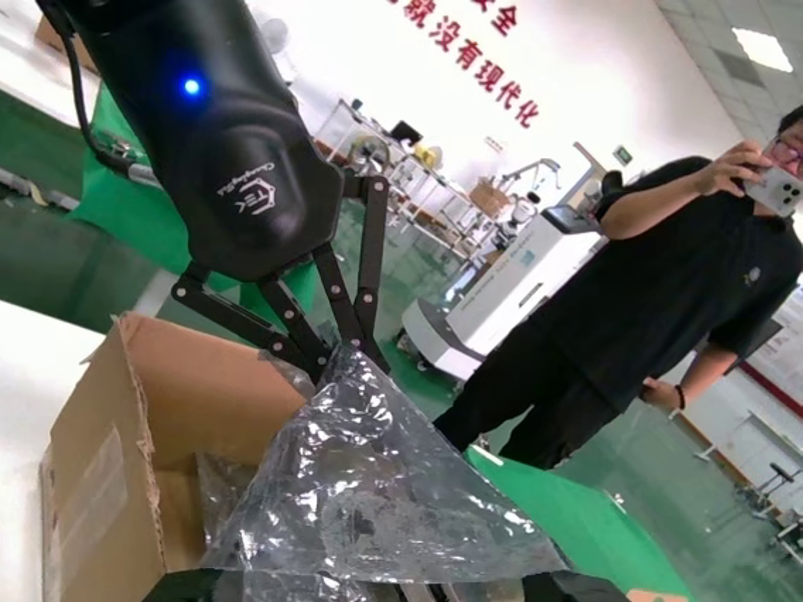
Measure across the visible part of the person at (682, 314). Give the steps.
Actual span ≈ 49.5 cm
Opposite edges: (596, 254), (741, 355)
Span in pixels = sqrt((741 - 596)^2 + (355 - 254)^2) = 177 px
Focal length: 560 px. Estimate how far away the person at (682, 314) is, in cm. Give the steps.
Depth = focal length * actual span / span in pixels = 560 * 49.5 / 177 = 156.6 cm
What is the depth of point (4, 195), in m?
2.014
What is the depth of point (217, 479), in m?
0.526
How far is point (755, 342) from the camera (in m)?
1.545
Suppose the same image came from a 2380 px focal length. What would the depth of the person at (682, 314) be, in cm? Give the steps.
Depth = focal length * actual span / span in pixels = 2380 * 49.5 / 177 = 665.6 cm
